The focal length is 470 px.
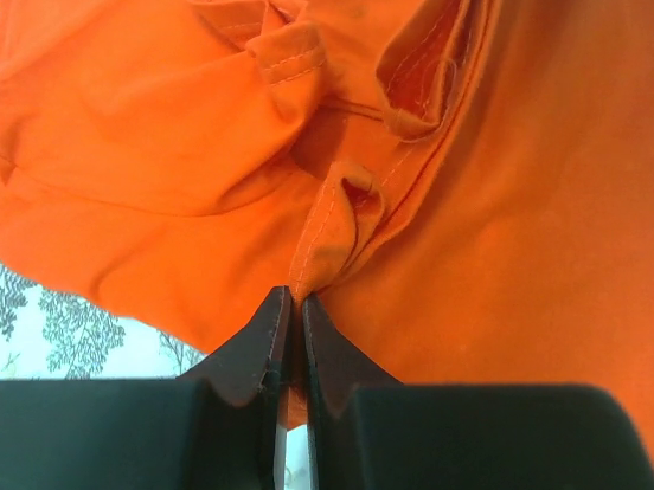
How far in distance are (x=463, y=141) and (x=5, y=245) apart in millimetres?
228

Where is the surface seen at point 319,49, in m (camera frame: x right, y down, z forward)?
(-0.003, -0.069, 0.163)

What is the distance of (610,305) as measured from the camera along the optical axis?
167 mm

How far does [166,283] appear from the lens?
0.207 metres

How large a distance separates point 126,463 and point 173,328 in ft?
0.620

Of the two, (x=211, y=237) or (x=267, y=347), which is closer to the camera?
(x=267, y=347)

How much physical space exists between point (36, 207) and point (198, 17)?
0.411 feet

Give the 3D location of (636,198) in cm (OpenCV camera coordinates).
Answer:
(10.9, -1.7, 16.9)

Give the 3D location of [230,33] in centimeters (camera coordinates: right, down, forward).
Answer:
(-4.2, -9.1, 19.7)

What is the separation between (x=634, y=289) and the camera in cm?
16.6

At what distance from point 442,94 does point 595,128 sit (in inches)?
2.71

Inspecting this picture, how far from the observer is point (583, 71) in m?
0.173

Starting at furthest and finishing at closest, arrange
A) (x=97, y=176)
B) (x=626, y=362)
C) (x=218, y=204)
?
(x=97, y=176) → (x=218, y=204) → (x=626, y=362)

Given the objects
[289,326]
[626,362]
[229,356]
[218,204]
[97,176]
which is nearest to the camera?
[229,356]

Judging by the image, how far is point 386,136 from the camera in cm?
20.1

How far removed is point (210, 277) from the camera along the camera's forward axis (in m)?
0.202

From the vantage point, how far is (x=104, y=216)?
216mm

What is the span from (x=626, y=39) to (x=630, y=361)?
11.5 cm

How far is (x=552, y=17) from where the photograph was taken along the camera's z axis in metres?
0.170

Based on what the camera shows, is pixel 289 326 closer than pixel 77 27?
Yes

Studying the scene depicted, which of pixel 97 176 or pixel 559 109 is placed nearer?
pixel 559 109

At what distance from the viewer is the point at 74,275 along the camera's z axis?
21.6cm

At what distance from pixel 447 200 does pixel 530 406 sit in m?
0.141
